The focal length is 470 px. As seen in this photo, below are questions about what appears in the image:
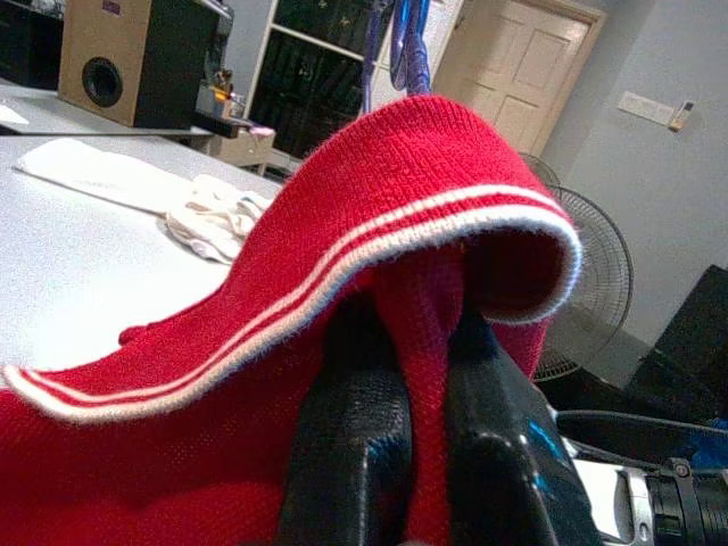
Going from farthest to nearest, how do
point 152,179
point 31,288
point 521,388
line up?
point 152,179
point 31,288
point 521,388

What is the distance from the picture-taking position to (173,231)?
643 mm

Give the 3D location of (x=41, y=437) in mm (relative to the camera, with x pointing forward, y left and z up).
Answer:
(94, 68, -33)

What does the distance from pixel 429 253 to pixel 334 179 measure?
0.063 feet

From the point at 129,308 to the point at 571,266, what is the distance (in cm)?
47.9

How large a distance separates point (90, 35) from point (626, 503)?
123.4cm

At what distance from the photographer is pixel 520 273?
7.2cm

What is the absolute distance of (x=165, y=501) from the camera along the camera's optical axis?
96mm

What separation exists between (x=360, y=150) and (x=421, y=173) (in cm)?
1.4

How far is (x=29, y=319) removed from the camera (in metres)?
0.396

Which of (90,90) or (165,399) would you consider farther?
(90,90)

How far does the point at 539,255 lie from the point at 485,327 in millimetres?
13

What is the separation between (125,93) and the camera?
1023 millimetres

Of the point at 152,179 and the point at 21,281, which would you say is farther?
the point at 152,179

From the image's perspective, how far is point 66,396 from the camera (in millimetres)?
86

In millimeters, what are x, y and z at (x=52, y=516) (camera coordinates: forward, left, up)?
(104, 72, -55)

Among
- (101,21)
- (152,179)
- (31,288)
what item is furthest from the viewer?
(101,21)

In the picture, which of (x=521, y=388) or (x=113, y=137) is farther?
(x=113, y=137)

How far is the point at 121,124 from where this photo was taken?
1.046 m

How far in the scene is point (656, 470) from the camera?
303 mm

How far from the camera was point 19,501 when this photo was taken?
104 mm

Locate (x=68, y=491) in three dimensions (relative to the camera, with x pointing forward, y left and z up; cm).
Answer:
(10.1, 6.6, -4.8)

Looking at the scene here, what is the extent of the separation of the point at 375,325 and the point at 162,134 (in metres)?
1.199
